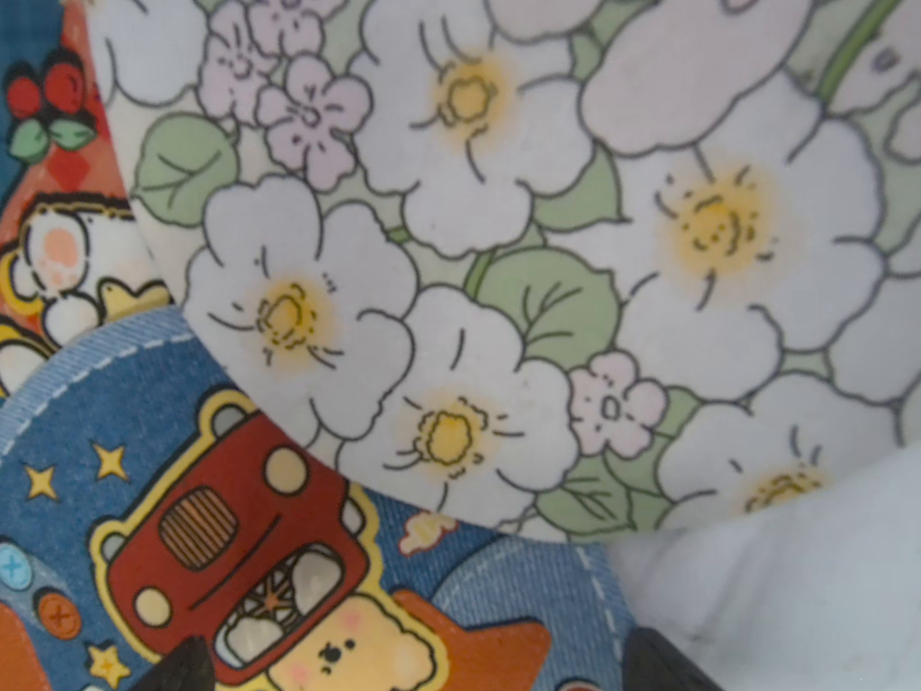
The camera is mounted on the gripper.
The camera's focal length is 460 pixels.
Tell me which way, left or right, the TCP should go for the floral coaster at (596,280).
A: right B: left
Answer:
A
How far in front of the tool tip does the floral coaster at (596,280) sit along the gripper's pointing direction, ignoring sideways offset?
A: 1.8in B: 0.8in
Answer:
B
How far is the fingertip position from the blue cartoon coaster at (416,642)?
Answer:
0.5in
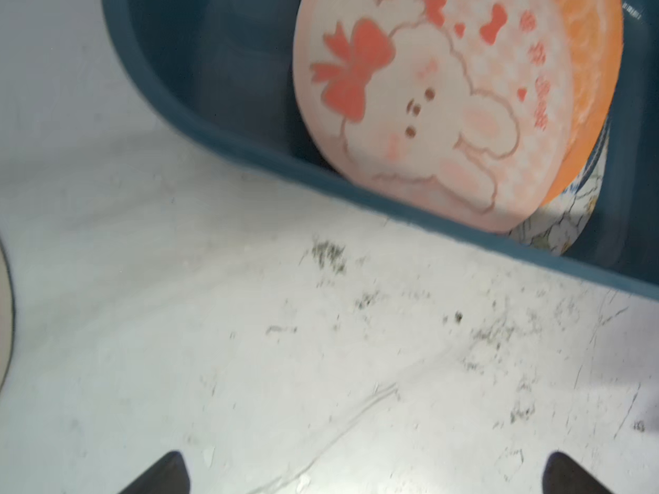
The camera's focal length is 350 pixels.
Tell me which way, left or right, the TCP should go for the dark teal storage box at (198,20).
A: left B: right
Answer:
A
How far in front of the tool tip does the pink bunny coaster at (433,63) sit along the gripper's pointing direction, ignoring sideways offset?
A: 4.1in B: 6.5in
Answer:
B
